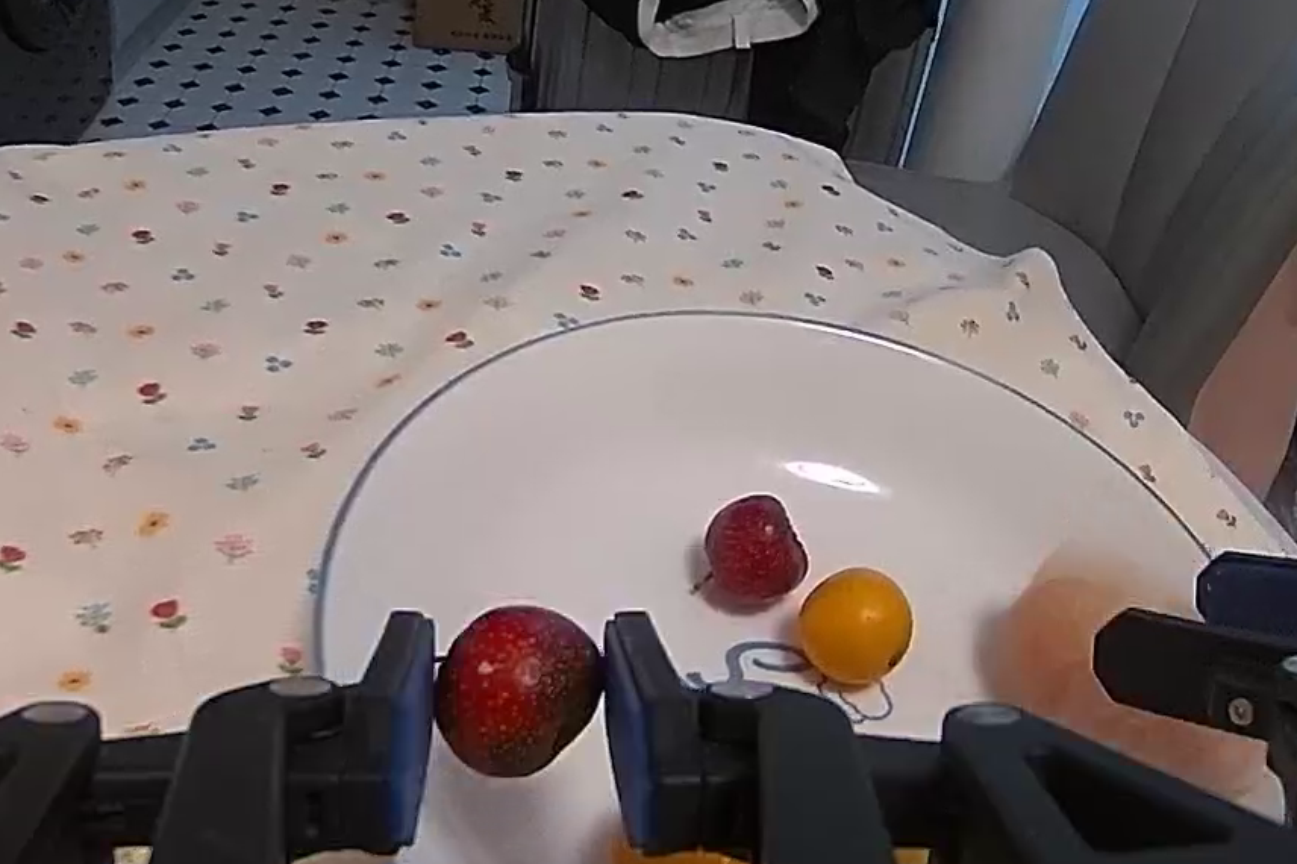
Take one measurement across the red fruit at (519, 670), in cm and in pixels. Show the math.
Physical size ~ 2.1 cm
Endpoints: (519, 605), (519, 778)
Size in the image = 778 - 605 = 173 px
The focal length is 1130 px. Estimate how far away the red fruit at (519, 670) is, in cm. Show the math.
Depth = focal length * physical size / size in the image = 1130 * 2.1 / 173 = 13.7 cm
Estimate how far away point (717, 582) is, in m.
0.259
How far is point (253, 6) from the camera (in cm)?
250.8
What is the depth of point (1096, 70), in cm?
105.0
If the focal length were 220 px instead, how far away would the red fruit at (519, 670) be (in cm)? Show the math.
Depth = focal length * physical size / size in the image = 220 * 2.1 / 173 = 2.7 cm
